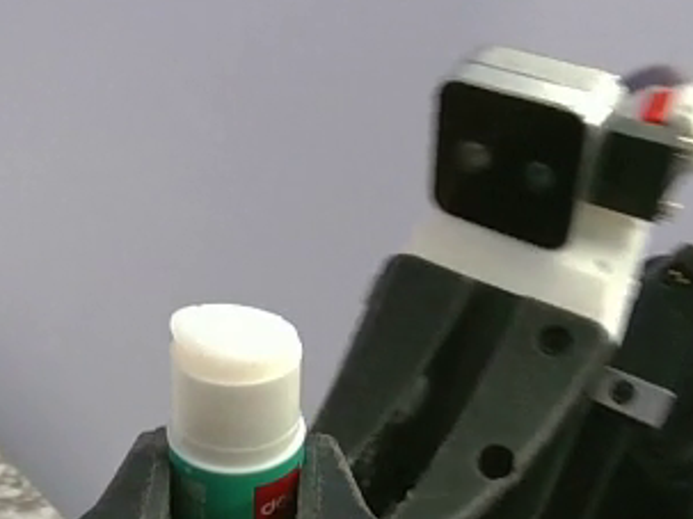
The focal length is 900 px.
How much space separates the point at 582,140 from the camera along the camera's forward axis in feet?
0.721

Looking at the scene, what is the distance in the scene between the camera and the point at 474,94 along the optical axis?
0.750 ft

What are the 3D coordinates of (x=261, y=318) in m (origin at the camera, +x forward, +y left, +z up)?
(0.124, 0.012, -0.008)

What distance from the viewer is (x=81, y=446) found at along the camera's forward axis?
2.499 feet

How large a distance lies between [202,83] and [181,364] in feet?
2.059

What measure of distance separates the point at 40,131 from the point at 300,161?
0.728ft

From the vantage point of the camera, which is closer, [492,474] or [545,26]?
[492,474]

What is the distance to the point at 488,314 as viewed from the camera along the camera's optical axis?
0.735ft

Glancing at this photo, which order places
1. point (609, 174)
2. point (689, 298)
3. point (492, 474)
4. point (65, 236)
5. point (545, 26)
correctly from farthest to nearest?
point (65, 236) > point (545, 26) > point (689, 298) > point (609, 174) > point (492, 474)

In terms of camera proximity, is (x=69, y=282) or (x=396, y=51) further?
(x=69, y=282)

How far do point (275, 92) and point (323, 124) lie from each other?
4.5 centimetres

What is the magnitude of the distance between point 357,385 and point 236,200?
0.529 metres

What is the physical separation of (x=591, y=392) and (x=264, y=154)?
0.534m

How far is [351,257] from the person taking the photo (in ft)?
2.353

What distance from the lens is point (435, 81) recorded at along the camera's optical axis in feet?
2.280

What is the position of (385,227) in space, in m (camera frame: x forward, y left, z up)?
(0.712, -0.029, 0.024)

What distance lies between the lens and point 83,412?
0.759 metres

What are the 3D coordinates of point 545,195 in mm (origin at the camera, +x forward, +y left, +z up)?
(230, -49, 16)

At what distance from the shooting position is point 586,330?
20.9 centimetres

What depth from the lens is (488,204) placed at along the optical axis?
23.9cm

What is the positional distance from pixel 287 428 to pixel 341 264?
59.7cm

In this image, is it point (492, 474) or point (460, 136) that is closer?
point (492, 474)

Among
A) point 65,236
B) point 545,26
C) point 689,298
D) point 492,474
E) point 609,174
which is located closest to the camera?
point 492,474
